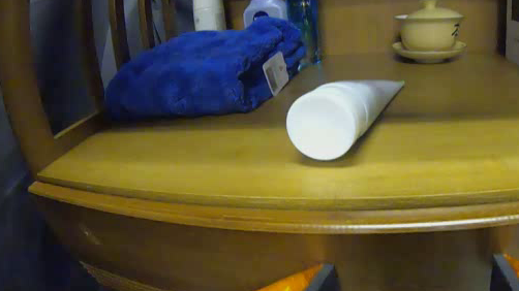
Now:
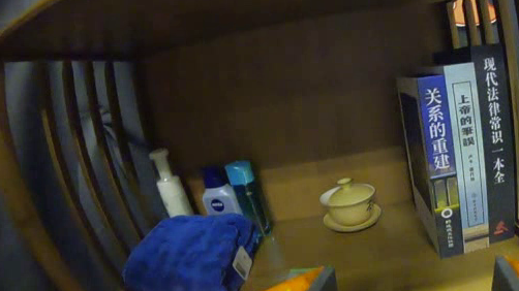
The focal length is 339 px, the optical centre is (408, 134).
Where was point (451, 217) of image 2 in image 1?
out of view
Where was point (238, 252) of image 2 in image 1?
[273, 57]
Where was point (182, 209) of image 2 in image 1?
[214, 26]
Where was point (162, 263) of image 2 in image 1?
[163, 66]
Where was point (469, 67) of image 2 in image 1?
out of view
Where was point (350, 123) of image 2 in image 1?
out of view
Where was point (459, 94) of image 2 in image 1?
out of view
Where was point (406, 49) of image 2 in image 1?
out of view
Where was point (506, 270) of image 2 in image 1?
on the gripper
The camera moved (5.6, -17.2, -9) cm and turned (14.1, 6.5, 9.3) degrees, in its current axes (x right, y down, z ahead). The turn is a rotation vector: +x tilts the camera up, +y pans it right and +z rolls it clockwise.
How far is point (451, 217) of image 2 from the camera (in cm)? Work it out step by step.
In image 1: out of view, so can't triangulate
Depth ≈ 39.3 cm
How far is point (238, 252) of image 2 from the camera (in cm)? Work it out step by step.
In image 1: (273, 57)
Lens distortion: too large to triangulate
Depth ≈ 39.7 cm
